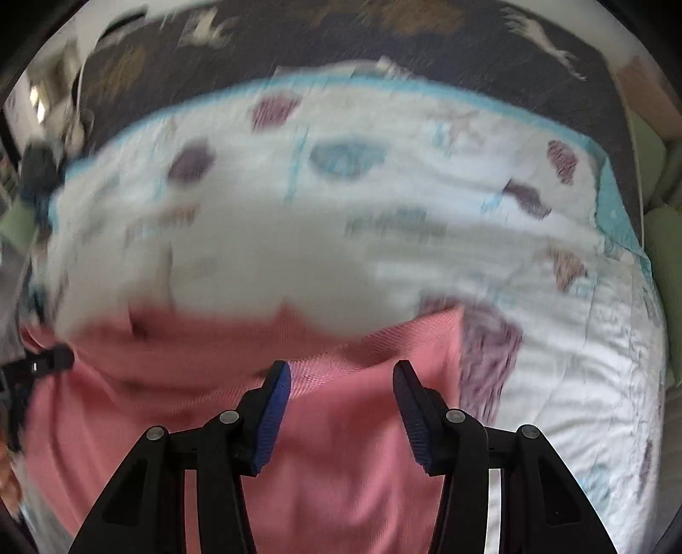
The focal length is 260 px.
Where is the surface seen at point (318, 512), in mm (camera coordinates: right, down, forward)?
(-13, 110, 101)

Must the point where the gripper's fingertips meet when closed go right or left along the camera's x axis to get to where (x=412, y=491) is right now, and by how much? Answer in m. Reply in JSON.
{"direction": "right", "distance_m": 0.036}

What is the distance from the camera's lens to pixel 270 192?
354 millimetres

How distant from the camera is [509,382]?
0.153 metres

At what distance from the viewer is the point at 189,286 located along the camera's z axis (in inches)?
7.73

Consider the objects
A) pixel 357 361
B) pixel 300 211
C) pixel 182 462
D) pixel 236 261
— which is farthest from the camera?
pixel 300 211

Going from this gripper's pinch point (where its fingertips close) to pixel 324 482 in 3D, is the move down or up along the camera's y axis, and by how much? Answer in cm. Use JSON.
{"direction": "down", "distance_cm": 6.0}

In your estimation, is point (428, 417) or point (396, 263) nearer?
point (428, 417)

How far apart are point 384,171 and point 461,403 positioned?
0.310m

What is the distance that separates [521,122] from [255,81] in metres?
0.534

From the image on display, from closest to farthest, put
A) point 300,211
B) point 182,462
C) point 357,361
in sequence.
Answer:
point 182,462 < point 357,361 < point 300,211

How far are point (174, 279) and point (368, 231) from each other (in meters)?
0.198

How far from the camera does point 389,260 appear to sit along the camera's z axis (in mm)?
226

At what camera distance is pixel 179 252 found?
0.745 ft

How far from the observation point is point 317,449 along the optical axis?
0.416 feet

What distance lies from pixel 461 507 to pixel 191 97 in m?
0.735

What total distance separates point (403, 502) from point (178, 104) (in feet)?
2.512

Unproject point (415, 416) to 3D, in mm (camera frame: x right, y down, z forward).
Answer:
(26, 43, 86)

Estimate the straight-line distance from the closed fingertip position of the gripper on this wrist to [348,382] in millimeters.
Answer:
19

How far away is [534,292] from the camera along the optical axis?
0.210 meters

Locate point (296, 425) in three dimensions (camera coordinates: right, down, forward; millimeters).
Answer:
(-27, 72, 136)

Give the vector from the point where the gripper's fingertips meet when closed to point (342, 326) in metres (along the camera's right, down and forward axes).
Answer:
(-0.002, -0.017, 0.049)

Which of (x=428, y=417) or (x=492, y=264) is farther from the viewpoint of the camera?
(x=492, y=264)

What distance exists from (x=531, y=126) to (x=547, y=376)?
1.609ft

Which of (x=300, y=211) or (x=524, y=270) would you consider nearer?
(x=524, y=270)

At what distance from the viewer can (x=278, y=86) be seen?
14.00 inches

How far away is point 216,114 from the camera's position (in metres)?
0.361
